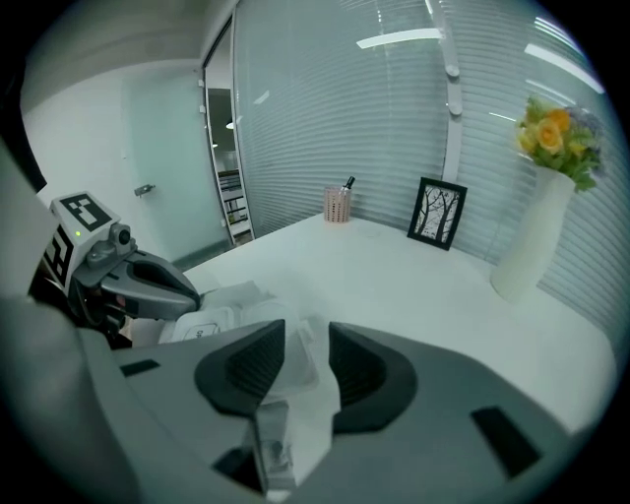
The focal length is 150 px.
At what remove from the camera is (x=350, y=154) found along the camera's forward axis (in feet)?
1.325

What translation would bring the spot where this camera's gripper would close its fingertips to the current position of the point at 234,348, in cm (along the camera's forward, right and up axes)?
(-4.9, -2.6, 0.8)

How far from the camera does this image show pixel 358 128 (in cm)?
34.8

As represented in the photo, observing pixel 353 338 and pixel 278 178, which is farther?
pixel 278 178

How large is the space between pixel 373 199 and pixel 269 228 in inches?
27.43

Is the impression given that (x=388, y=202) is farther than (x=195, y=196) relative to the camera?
No

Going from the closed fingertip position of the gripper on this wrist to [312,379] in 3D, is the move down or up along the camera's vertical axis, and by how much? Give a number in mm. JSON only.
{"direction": "down", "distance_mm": 66}

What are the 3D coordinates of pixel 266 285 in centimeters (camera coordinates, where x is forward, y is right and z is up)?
(22.7, -6.5, -5.6)

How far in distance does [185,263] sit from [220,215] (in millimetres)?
731

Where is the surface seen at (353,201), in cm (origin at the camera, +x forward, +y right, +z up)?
(47.1, 15.6, 16.7)

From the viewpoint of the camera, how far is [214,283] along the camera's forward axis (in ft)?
0.766

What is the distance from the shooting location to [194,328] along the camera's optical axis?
114mm

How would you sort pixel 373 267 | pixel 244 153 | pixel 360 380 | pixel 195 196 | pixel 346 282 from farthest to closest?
1. pixel 195 196
2. pixel 244 153
3. pixel 373 267
4. pixel 346 282
5. pixel 360 380

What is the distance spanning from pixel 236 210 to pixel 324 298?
230.9 centimetres

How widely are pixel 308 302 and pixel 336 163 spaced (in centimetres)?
45.7

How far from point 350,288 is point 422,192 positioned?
0.295 metres

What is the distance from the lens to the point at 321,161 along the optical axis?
48.8 centimetres

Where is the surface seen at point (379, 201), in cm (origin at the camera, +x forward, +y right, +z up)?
(40.8, 21.7, 15.0)

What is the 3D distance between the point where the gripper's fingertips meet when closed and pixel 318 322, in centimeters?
7.3

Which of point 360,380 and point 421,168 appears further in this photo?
point 421,168

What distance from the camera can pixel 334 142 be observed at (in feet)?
1.380

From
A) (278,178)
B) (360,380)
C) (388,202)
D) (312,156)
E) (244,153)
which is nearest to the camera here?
(360,380)

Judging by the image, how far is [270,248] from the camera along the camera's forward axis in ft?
1.064

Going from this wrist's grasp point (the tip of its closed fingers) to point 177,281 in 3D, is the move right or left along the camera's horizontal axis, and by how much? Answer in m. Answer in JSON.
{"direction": "left", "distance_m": 0.145}

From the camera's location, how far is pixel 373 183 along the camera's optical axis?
1.307ft

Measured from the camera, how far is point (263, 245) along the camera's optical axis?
0.338 m

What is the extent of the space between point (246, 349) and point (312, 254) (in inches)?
9.54
